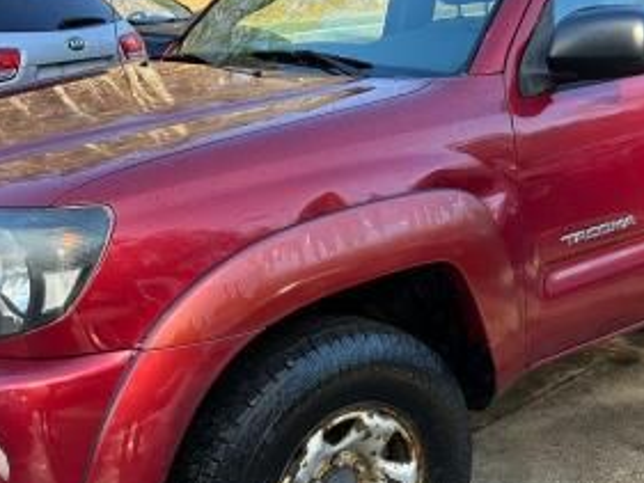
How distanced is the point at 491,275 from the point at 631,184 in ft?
2.09

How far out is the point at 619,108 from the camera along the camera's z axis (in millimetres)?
3081

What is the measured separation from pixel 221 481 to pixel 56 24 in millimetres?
4909

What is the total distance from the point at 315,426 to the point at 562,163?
3.40 feet

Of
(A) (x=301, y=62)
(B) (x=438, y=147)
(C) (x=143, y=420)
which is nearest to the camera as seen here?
(C) (x=143, y=420)

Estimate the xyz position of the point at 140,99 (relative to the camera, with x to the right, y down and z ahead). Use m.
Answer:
(-0.48, -0.38, 3.01)

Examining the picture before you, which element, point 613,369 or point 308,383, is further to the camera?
point 613,369

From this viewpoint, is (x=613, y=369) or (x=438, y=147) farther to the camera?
(x=613, y=369)

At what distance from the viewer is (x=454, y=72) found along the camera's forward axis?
2891 mm

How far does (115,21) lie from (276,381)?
5.10m

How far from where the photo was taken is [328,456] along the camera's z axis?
261 cm

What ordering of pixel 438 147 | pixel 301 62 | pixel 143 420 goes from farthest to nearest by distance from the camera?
pixel 301 62 → pixel 438 147 → pixel 143 420

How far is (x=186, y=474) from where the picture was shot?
7.90ft

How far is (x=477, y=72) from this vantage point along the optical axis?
287cm

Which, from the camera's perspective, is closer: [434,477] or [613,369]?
[434,477]

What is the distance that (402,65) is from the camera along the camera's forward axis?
3032mm

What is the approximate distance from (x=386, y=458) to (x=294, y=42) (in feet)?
4.57

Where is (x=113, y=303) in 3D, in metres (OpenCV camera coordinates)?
(-0.42, 0.13, 2.24)

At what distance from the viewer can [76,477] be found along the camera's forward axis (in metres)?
2.26

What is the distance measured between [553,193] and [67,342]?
1385 mm

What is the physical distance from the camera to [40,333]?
7.36 ft

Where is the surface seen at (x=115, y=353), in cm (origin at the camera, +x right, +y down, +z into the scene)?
(-41, 23, 224)

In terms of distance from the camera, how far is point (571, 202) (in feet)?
9.82
